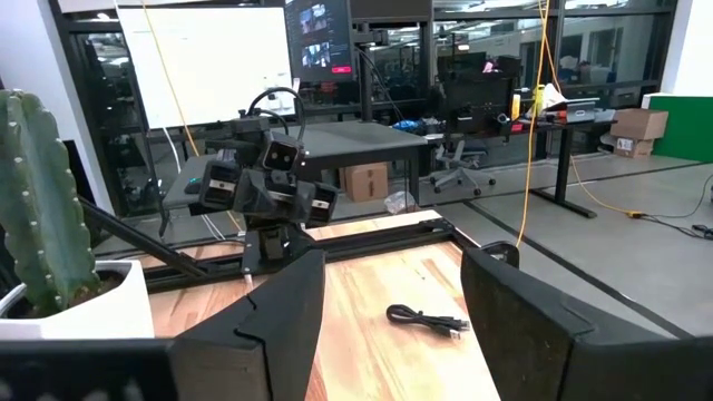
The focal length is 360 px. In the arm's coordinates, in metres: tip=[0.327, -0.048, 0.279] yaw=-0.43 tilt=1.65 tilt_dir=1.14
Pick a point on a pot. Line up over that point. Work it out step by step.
Pot: pixel (113, 316)
Going straight down, the gripper lands: below the picture
Offset right in the picture: about -0.294 m
Offset up in the picture: about 0.239 m
Picture right, in the arm's axes = (cos(yaw), sin(yaw)) = (cos(-0.43), sin(-0.43)) = (0.909, -0.417)
Picture up, in the arm's axes = (-sin(yaw), cos(yaw)) = (0.417, 0.909)
Move = offset right * picture right + offset up * picture up = -0.294 * (0.909, -0.417) + 0.239 * (0.417, 0.909) = (-0.168, 0.340) m
New position = tip + move = (0.327, -0.048) + (-0.168, 0.340) = (0.159, 0.292) m
Distance to move = sqrt((-0.168)^2 + 0.340^2) = 0.379 m
Lined up before moving (within 0.02 m)? 0.379 >= 0.02, so no
